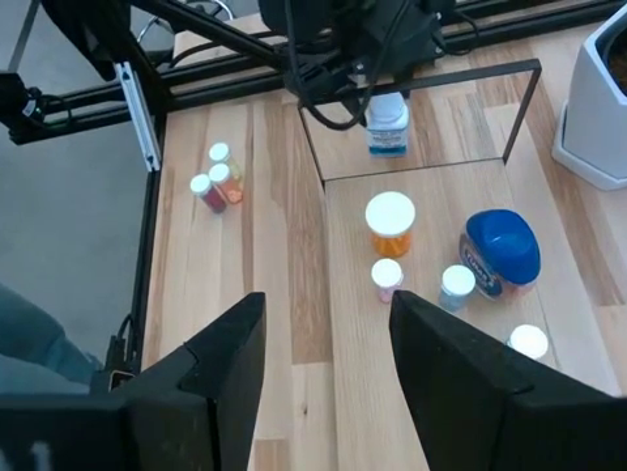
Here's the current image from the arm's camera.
<question>Would you say the spot at pixel [188, 135] lies more than 30 cm from where the camera is? (Y/N)</question>
<answer>Y</answer>
<question>Would you say the spot at pixel [453, 321] lies more than 20 cm from where the camera is? (Y/N)</question>
<answer>N</answer>
<question>Would you say the spot at pixel [570, 211] lies more than 100 cm from where the camera is? (Y/N)</question>
<answer>N</answer>
<question>Would you say the spot at pixel [52, 54] lies more than 300 cm from where the camera is? (Y/N)</question>
<answer>N</answer>
<question>Would you say the spot at pixel [555, 158] lies more than 99 cm from where the camera is? (Y/N)</question>
<answer>N</answer>
<question>Would you say the spot at pixel [555, 50] lies more than 130 cm from where the camera is? (Y/N)</question>
<answer>N</answer>
